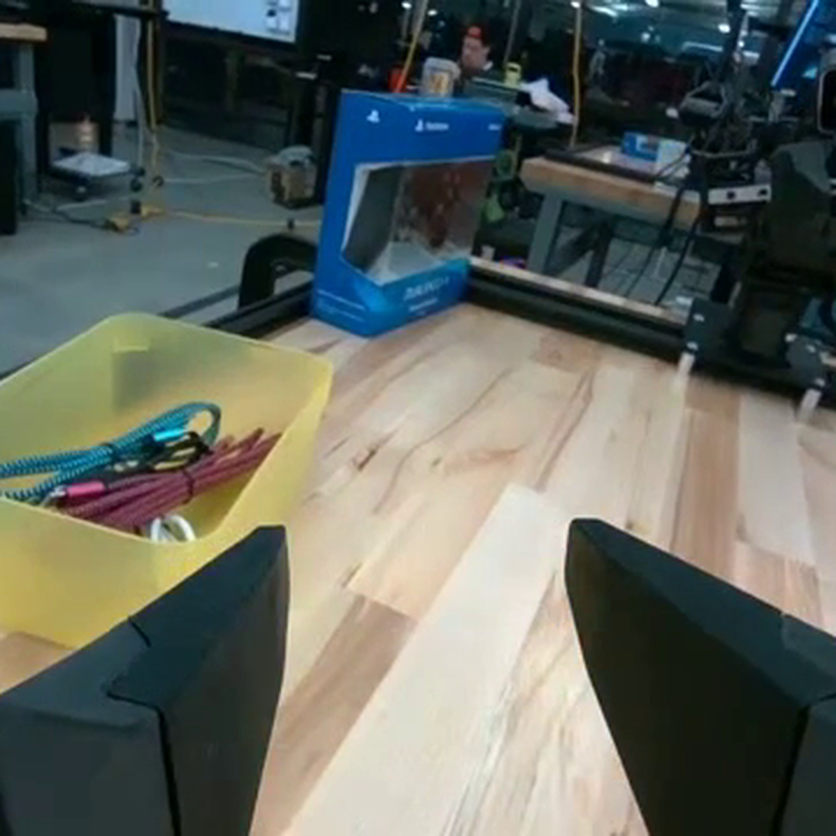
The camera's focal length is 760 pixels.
Is the yellow bin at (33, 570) left or right of the robot hand? Going by the photo, left.
I need the approach-axis distance from the fingertips to the yellow bin. Roughly is fine. The yellow bin is 14 centimetres ahead.
As viewed from the wrist camera, by how much is the yellow bin above or below the gripper's line? Roughly is fine. Nudge it 8 centimetres down.
